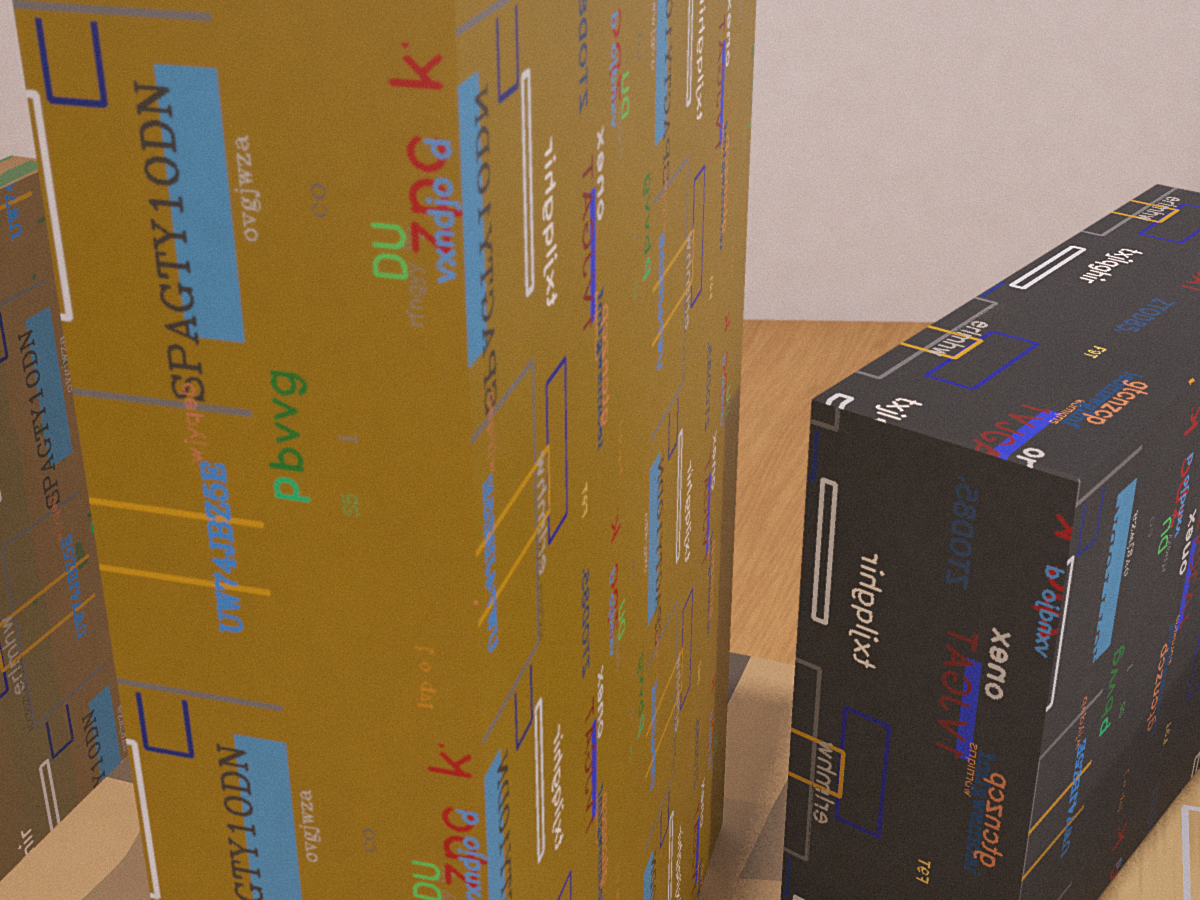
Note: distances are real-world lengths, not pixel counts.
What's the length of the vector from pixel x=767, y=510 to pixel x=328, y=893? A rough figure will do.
~7 ft
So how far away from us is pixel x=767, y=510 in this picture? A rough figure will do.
About 7 ft.
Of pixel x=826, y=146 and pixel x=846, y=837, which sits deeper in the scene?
Pixel x=826, y=146 is further.
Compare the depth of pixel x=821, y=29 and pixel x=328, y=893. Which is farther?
Pixel x=821, y=29 is further.
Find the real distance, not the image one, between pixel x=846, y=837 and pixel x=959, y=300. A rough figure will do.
Straight line: 8 ft.
